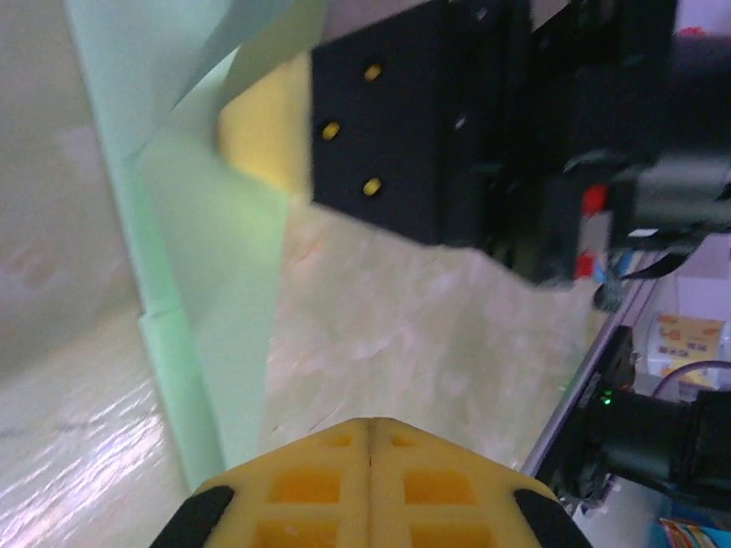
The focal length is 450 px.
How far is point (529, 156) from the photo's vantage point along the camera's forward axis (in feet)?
0.341

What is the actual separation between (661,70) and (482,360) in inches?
7.62

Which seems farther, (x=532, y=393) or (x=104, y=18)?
(x=532, y=393)

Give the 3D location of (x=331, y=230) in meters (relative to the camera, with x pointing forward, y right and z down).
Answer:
(0.169, -0.013, -0.016)

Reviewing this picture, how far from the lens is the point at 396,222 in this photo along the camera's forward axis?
0.113 m

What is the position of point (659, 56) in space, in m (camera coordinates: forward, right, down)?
(0.083, 0.055, -0.041)

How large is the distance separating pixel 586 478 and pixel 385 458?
34.7 cm

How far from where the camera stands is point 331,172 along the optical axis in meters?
0.111

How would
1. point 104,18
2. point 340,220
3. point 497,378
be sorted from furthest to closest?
point 497,378 → point 340,220 → point 104,18

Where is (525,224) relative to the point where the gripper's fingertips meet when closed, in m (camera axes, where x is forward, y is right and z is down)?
(0.004, 0.034, -0.041)

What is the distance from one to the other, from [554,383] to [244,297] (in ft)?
0.892

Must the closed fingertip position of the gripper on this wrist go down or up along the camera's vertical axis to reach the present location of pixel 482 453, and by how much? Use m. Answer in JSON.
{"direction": "down", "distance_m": 0.078}

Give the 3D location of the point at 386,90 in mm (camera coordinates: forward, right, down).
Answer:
(106, 5, -43)

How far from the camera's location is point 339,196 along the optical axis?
11.2 centimetres

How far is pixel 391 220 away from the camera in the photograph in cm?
11.3

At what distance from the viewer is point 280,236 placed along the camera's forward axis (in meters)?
0.150

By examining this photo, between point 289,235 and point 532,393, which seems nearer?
point 289,235

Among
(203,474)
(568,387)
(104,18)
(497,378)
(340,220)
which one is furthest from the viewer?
(568,387)

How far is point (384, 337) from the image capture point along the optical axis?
0.195 m

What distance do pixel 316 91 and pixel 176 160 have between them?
0.048 m

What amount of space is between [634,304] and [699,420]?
170mm

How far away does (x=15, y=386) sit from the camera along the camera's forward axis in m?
0.105

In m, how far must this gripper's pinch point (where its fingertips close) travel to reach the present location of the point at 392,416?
0.115

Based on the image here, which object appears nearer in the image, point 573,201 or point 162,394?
point 573,201

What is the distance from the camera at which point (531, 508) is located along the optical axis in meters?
0.059

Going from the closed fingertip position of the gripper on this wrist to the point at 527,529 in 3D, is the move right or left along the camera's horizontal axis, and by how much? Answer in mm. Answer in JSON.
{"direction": "right", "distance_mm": 19}
